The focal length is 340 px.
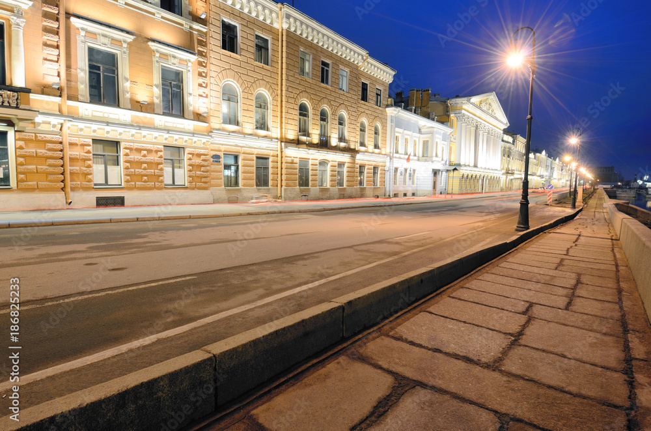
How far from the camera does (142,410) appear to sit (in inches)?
85.1

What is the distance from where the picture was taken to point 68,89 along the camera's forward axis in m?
15.3

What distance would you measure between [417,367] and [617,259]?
8.38 metres

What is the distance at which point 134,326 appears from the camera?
12.5 ft

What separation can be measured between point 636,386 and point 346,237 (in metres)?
7.47

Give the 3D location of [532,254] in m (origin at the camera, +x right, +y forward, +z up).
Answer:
(5.39, 8.84, -1.01)

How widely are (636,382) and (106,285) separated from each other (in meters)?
6.56

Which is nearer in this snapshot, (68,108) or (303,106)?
(68,108)

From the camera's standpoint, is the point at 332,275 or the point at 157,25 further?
the point at 157,25

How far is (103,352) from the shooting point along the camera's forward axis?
320cm

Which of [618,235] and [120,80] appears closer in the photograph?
[618,235]

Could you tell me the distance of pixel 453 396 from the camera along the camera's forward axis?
282cm

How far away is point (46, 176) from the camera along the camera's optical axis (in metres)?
14.9

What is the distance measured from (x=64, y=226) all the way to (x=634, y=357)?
14.2m

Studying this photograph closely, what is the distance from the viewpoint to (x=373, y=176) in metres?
34.5

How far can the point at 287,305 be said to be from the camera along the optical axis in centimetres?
450

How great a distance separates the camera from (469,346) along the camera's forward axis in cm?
368

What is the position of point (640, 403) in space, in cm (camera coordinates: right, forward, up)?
(257, 278, -153)

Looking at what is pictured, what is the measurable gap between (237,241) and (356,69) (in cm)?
2637

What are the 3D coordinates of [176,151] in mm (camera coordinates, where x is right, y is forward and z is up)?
(-8323, 19016, 3588)

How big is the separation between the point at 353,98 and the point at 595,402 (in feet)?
100

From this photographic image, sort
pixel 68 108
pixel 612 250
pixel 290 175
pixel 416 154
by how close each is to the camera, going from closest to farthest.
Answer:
pixel 612 250
pixel 68 108
pixel 290 175
pixel 416 154

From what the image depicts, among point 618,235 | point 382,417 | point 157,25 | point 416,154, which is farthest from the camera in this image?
point 416,154
